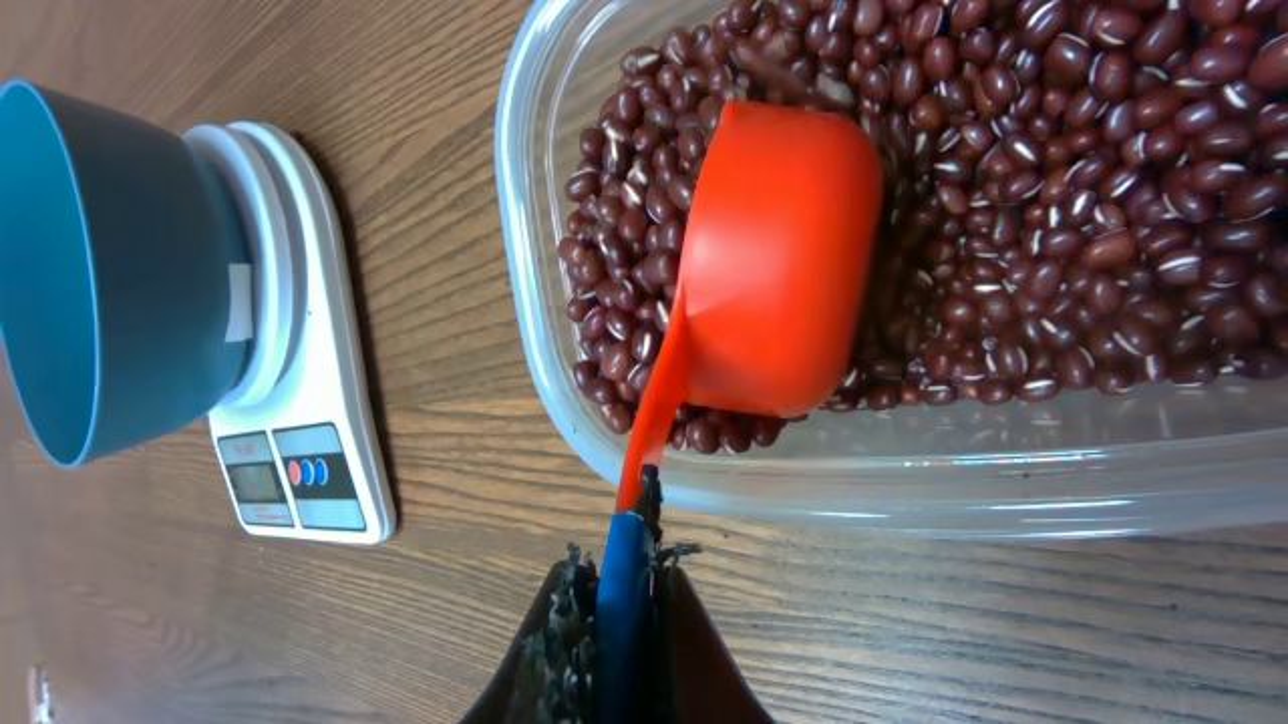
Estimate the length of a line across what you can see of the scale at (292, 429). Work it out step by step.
Physical span ≈ 21.1 cm
Edges: (236, 123), (315, 538)
Span in pixels = √((315 − 236)² + (538 − 123)²) = 422 px
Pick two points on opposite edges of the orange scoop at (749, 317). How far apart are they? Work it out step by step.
Physical span ≈ 3.1 cm
Edges: (675, 298), (850, 344)
Span in pixels = √((850 − 675)² + (344 − 298)²) = 181 px
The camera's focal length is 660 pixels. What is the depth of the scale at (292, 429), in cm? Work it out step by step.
Distance from the camera = focal length × physical span ÷ span in pixels = 660 × 21.1 ÷ 422 = 33.0 cm
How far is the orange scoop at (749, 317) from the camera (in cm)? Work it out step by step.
Distance from the camera = focal length × physical span ÷ span in pixels = 660 × 3.1 ÷ 181 = 11.3 cm
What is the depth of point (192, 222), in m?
0.268
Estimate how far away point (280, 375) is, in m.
0.320
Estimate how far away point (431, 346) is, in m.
0.290
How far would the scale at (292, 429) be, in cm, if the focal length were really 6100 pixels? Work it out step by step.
Distance from the camera = focal length × physical span ÷ span in pixels = 6100 × 21.1 ÷ 422 = 305.0 cm
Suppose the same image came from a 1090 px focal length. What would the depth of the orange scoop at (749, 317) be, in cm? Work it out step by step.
Distance from the camera = focal length × physical span ÷ span in pixels = 1090 × 3.1 ÷ 181 = 18.7 cm
